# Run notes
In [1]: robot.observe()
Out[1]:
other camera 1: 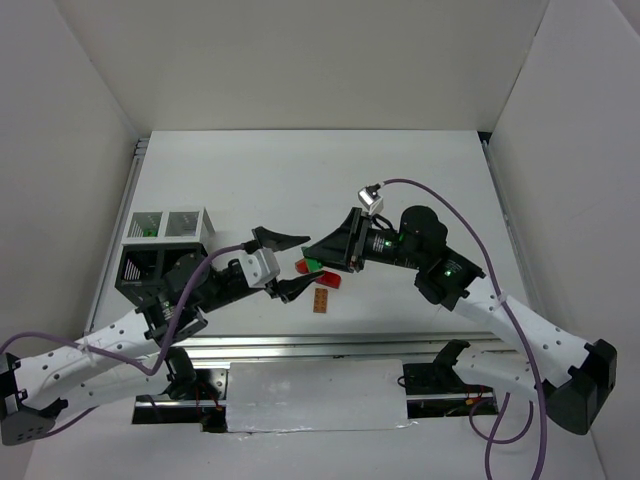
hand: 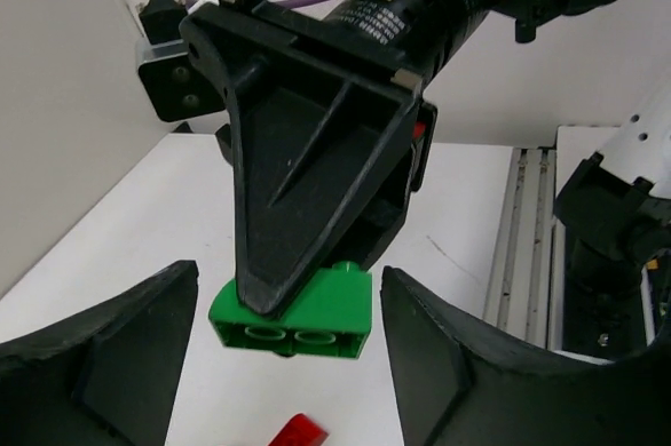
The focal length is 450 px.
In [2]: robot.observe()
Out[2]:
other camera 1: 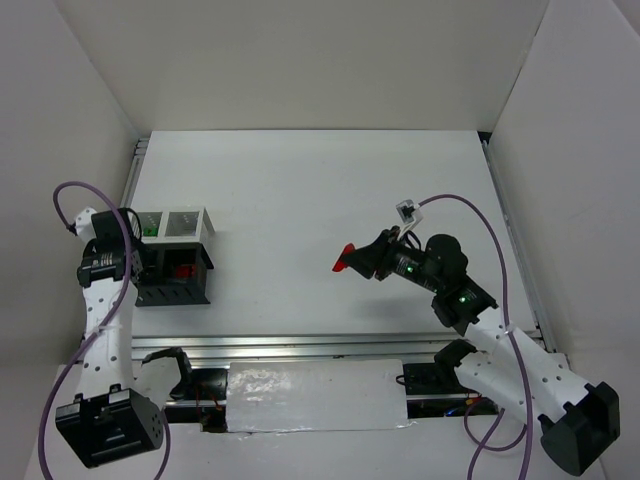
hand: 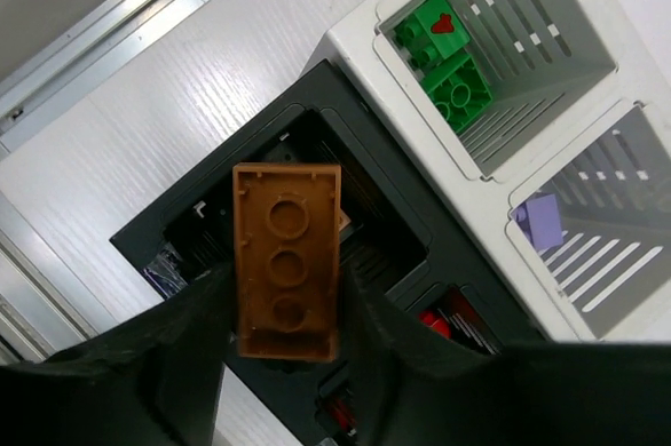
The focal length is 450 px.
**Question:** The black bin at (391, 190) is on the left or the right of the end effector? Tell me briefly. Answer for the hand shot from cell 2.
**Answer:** Looks like right.

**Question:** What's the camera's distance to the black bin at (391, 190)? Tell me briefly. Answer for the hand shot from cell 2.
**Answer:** Close to 175 mm.

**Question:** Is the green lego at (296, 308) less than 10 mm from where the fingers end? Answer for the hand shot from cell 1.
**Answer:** Nope.

